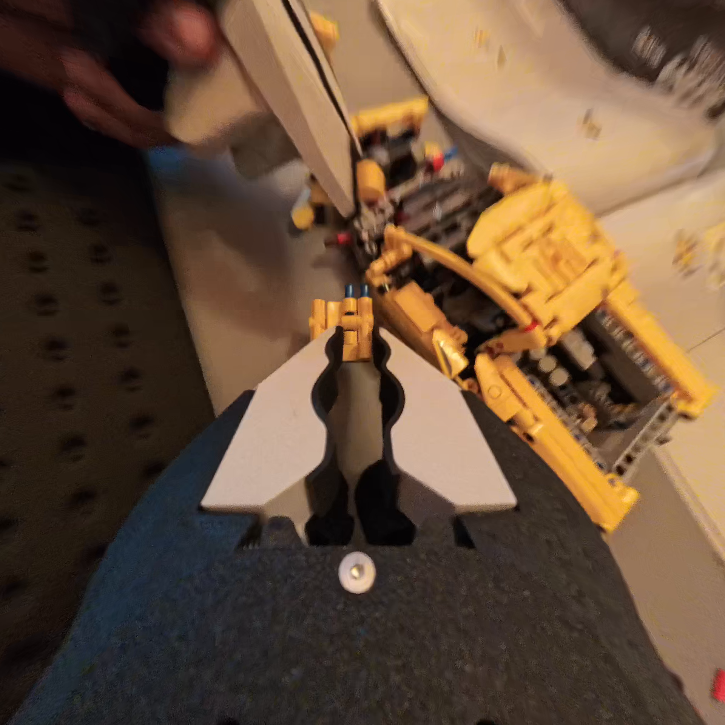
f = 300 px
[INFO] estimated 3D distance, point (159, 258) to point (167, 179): 6.1 cm.
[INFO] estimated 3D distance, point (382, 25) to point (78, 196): 27.3 cm.
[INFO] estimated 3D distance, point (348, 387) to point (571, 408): 12.9 cm.
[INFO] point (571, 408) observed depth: 17.6 cm.
